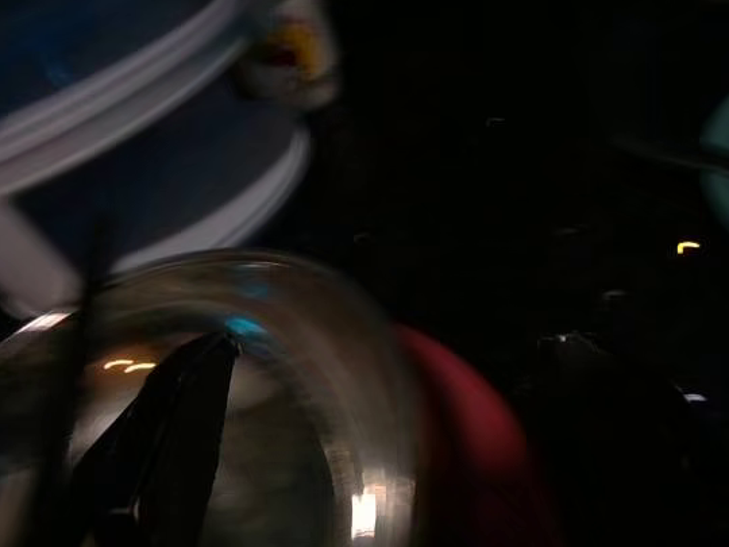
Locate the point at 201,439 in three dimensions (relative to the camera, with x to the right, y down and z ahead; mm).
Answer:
(-26, 27, 88)

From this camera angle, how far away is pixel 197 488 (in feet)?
0.273

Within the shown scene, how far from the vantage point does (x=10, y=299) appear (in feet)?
0.985

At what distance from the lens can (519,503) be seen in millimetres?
134

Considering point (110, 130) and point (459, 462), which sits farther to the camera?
point (110, 130)

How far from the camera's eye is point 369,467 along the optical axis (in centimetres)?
14.4

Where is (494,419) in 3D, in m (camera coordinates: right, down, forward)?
(0.036, 0.041, 0.151)

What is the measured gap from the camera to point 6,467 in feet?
0.539

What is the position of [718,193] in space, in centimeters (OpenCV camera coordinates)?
(14.0, -3.1, 21.6)

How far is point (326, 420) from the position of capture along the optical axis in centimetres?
15.9

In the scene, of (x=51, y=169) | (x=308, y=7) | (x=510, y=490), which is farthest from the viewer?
(x=308, y=7)

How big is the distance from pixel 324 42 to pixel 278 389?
0.324 meters

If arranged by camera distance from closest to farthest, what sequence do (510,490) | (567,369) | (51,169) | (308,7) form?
(567,369)
(510,490)
(51,169)
(308,7)

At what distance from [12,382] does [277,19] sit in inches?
12.10

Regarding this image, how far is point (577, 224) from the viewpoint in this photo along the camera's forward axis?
240mm

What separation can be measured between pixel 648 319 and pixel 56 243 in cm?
28.2

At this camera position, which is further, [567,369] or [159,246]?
[159,246]

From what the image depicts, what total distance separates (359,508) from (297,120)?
30.6cm

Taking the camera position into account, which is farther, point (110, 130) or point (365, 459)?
point (110, 130)

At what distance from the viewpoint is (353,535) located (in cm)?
13.1

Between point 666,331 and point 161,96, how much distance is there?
0.842 ft

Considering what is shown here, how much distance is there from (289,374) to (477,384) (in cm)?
5.7

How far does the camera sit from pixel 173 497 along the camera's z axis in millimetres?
75
